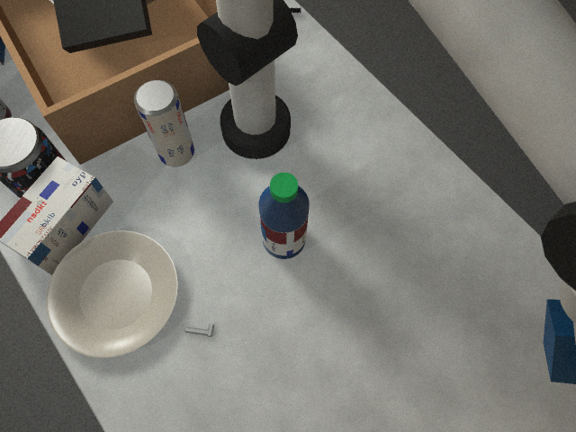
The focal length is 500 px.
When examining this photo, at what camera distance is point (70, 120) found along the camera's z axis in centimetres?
63.7

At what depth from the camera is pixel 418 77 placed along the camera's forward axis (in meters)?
1.777

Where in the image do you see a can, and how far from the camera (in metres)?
(165,121), 0.613 metres

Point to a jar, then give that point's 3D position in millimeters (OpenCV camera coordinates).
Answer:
(23,154), at (-326, -76, 614)

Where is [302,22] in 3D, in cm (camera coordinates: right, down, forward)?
(2.5, -32.1, 82.7)

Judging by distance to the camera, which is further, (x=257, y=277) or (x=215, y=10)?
(x=215, y=10)

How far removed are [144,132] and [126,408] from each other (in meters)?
0.383

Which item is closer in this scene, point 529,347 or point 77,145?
point 529,347

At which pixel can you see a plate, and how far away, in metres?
(112, 293), 0.639 metres

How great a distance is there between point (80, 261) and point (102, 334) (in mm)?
101

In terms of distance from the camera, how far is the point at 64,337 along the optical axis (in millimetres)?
603

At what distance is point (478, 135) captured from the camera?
1.682 meters

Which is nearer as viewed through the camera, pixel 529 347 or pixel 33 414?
pixel 529 347

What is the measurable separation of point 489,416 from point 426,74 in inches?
56.37

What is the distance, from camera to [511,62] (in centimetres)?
26.5

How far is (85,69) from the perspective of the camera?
0.782 m

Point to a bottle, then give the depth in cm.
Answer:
[283,216], 55.0 cm

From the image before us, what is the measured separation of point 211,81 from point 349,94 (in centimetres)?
21.2

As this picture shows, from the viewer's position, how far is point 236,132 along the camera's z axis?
700 mm

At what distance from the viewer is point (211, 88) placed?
29.35 inches

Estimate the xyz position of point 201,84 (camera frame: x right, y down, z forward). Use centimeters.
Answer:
(-12.6, -19.2, 72.4)
